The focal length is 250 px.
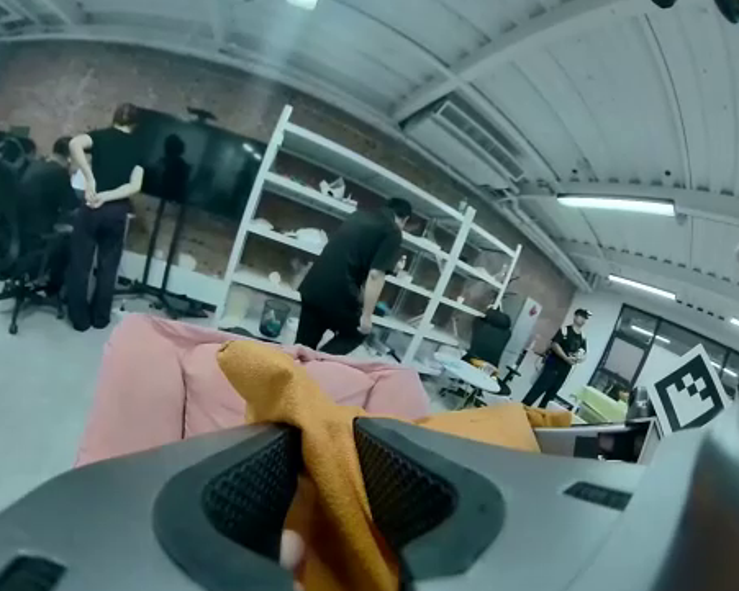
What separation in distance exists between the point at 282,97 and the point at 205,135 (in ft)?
3.163

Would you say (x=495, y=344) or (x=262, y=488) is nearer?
(x=262, y=488)

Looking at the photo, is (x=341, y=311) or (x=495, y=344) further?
(x=495, y=344)

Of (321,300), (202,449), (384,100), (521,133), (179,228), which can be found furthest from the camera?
(384,100)

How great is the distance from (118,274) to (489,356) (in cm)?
406.8

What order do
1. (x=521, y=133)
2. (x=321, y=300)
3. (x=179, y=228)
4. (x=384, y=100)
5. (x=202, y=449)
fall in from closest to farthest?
(x=202, y=449) < (x=321, y=300) < (x=179, y=228) < (x=521, y=133) < (x=384, y=100)

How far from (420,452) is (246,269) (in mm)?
2418

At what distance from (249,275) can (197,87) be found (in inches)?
78.75

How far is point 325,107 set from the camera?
86.30 inches

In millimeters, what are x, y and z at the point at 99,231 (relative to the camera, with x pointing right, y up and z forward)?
(-1704, 427, 994)

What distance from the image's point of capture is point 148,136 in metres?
1.296

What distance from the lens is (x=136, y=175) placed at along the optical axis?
3.642 feet

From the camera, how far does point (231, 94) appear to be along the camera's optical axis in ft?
5.815

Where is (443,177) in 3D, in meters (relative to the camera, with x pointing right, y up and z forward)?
(0.962, 1.475, 2.978)

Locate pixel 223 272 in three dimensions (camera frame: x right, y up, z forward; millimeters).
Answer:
(-1455, 237, 2206)

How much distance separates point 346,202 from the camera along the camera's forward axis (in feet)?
6.863

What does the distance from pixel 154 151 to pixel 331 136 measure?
1.693 m

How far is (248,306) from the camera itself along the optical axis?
1.990 metres

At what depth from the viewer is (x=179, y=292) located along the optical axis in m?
2.035

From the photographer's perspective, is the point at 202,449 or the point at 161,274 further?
the point at 161,274

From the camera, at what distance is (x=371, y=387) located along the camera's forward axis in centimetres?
53.6

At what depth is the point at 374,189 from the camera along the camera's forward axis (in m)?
2.614
